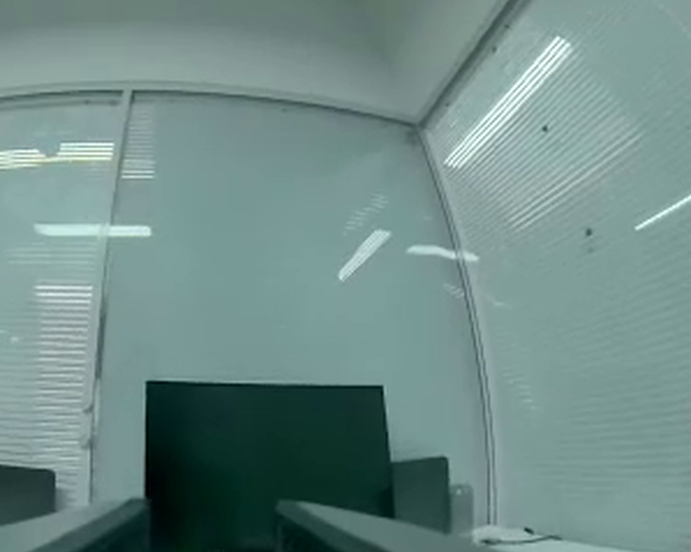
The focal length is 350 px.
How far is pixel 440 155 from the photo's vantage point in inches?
61.13

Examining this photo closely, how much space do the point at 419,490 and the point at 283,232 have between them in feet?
2.922

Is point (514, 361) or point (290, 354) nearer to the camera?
point (290, 354)

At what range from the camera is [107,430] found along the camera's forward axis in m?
0.682

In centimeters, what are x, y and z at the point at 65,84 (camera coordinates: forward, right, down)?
(100.6, -100.5, -82.1)

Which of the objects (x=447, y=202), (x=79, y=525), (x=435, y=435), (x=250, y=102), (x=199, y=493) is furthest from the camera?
(x=447, y=202)

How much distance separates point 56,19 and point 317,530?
216.7cm

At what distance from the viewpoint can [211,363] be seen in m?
0.876

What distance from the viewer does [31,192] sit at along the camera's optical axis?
2.675 ft

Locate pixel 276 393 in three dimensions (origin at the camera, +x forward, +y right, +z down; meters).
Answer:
(0.754, -0.145, 0.265)

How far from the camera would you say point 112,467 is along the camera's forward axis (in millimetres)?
651

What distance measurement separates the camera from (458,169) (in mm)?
1443

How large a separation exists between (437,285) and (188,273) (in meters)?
0.870

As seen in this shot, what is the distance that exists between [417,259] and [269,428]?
84.1 centimetres

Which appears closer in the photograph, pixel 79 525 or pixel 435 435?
pixel 79 525

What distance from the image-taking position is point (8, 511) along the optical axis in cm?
44.1

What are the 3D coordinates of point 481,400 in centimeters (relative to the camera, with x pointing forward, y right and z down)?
(122.9, 49.1, 41.2)

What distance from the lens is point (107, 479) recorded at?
63.4cm

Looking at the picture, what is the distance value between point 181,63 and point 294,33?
656 mm

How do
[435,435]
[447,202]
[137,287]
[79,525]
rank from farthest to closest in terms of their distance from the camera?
1. [447,202]
2. [435,435]
3. [137,287]
4. [79,525]

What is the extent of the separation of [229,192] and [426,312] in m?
0.774

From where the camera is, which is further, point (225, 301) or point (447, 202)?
point (447, 202)

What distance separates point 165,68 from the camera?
49.16 inches
